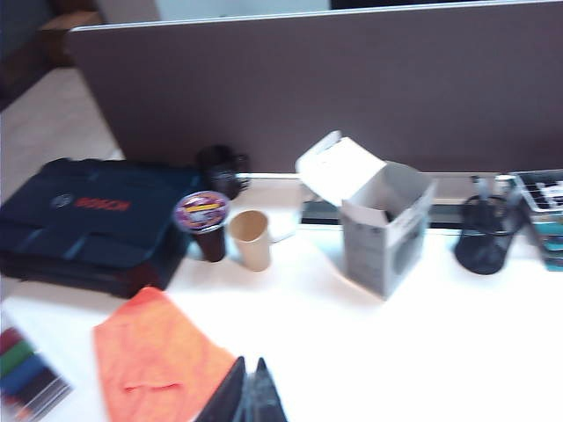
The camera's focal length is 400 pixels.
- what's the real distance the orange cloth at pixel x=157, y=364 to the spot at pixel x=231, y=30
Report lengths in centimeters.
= 55
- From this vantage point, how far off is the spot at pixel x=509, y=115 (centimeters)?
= 70
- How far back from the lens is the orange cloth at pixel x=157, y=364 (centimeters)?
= 60
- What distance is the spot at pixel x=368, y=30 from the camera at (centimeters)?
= 64
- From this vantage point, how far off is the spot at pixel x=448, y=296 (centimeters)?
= 64
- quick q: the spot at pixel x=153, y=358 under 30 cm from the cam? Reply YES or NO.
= NO
